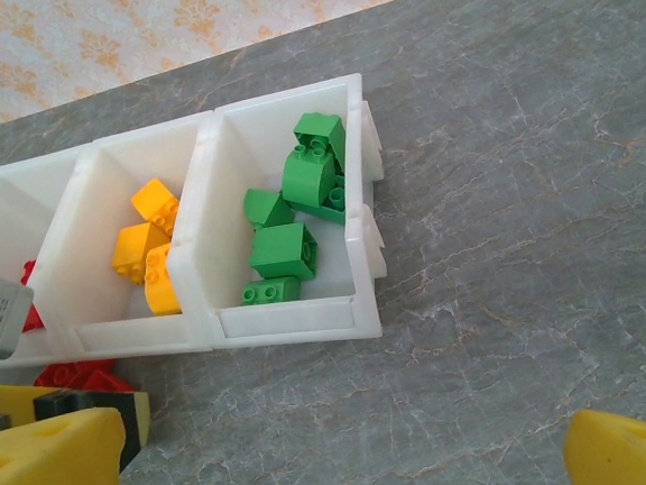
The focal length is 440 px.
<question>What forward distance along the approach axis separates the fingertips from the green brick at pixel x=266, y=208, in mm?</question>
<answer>About 255 mm</answer>
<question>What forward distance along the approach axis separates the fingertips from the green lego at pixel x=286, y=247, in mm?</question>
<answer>About 217 mm</answer>
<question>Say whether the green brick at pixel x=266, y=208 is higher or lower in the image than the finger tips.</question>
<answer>Higher</answer>
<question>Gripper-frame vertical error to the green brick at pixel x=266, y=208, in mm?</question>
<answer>Down: 35 mm</answer>
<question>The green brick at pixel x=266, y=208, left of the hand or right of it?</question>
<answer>Left</answer>
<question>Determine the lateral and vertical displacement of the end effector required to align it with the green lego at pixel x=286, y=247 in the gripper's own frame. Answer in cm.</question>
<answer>Left: 4.2 cm, down: 5.2 cm</answer>
